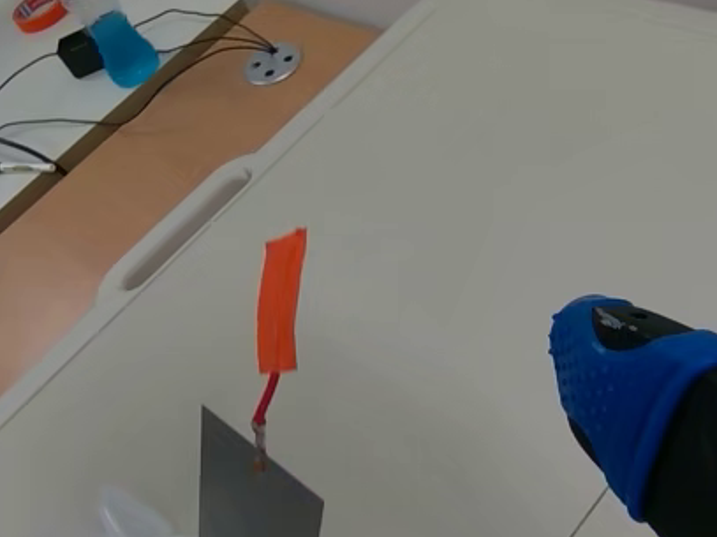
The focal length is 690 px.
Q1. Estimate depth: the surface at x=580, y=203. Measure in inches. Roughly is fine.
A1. About 14 inches.

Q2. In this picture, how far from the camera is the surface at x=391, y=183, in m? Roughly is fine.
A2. About 0.39 meters.

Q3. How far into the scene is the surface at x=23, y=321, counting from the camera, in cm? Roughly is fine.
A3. About 72 centimeters.

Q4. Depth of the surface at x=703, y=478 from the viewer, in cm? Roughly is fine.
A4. About 9 centimeters.

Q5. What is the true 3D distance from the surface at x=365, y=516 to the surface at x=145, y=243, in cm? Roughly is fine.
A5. About 23 centimeters.

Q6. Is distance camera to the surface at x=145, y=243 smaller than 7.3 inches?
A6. Nope.

